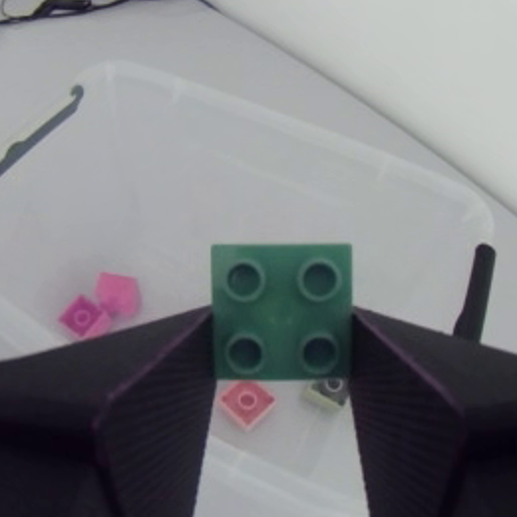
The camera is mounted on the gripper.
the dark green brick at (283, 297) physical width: 1.2 in
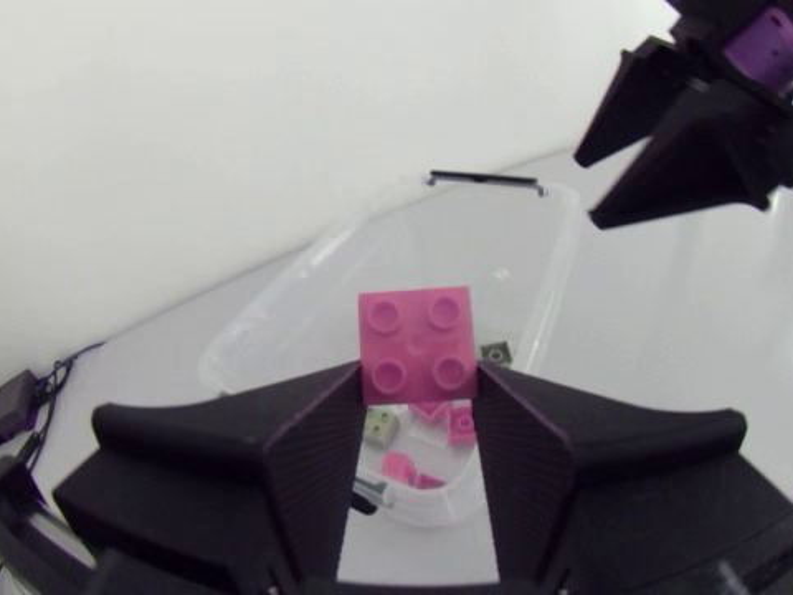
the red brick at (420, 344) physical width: 1.3 in
